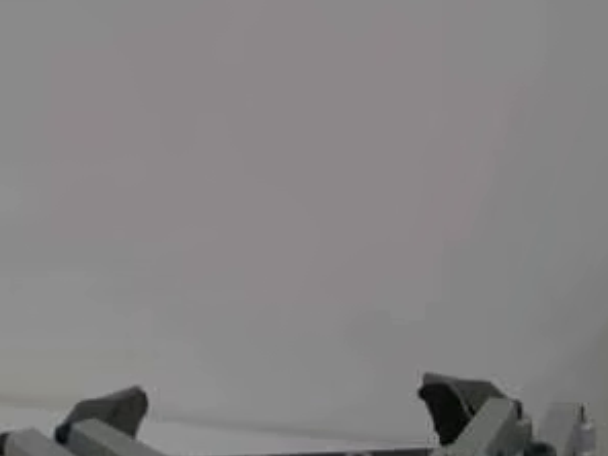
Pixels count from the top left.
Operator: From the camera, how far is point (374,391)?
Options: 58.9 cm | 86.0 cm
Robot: 58.9 cm
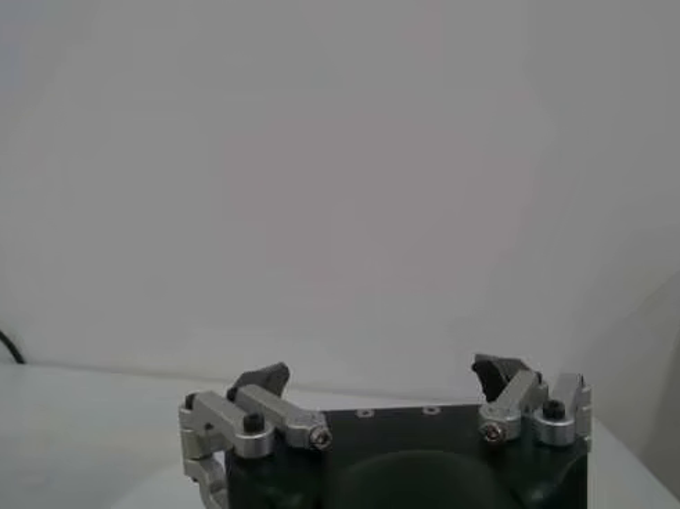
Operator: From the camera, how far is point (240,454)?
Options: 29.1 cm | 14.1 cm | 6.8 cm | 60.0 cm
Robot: 14.1 cm
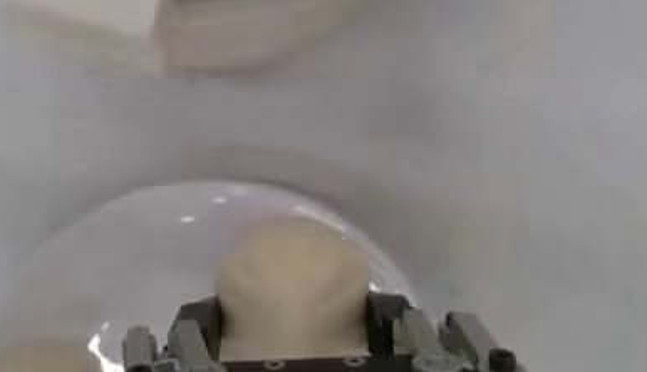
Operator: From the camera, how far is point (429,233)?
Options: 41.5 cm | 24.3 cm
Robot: 41.5 cm
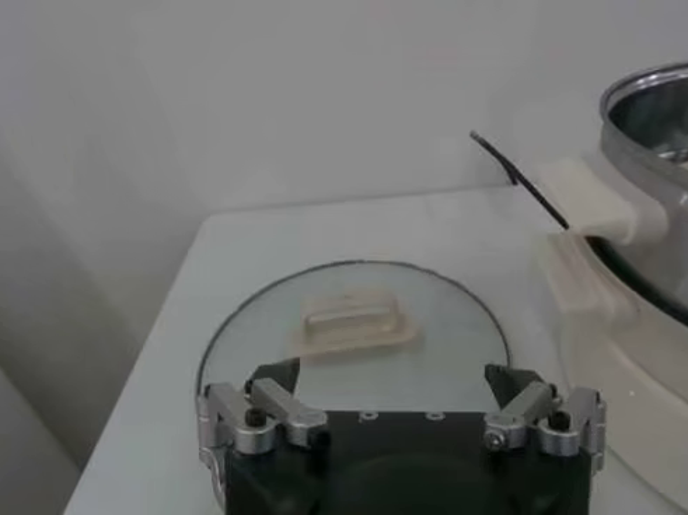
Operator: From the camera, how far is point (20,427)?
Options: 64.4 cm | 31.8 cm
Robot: 64.4 cm
